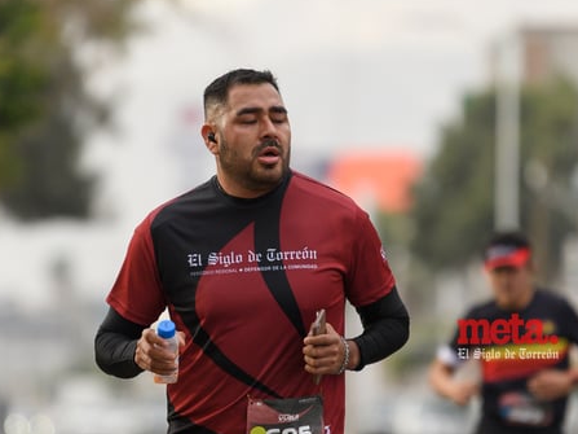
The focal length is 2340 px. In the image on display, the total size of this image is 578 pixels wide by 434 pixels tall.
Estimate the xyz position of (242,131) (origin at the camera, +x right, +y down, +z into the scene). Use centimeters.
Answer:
(-13, -23, 629)

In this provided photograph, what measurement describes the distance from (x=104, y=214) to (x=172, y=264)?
3722cm

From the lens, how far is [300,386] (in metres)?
6.28

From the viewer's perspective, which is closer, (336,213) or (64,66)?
(336,213)

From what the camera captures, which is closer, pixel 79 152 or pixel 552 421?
pixel 552 421

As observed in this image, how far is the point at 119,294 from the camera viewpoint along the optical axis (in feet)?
21.5

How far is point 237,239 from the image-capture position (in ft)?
20.9

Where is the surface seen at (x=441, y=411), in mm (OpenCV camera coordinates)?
(4094, 5205, 62774)

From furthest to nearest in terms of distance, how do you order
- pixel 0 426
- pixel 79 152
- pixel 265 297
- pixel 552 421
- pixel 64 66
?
1. pixel 0 426
2. pixel 79 152
3. pixel 64 66
4. pixel 552 421
5. pixel 265 297

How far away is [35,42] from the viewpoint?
30.7 metres

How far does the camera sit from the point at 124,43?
31437mm

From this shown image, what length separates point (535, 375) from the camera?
453 inches

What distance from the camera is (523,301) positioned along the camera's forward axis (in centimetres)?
1122

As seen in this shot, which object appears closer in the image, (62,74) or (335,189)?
(335,189)

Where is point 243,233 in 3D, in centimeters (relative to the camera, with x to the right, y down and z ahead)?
(-12, 5, 637)

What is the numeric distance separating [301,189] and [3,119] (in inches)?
775

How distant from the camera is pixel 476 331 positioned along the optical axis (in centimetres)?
989

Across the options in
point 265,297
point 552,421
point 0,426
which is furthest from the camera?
point 0,426

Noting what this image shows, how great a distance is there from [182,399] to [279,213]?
1.88 ft

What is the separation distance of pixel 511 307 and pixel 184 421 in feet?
16.3

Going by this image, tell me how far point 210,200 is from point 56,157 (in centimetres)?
3414

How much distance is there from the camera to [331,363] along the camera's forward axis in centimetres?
611

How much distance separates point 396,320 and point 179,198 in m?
0.69
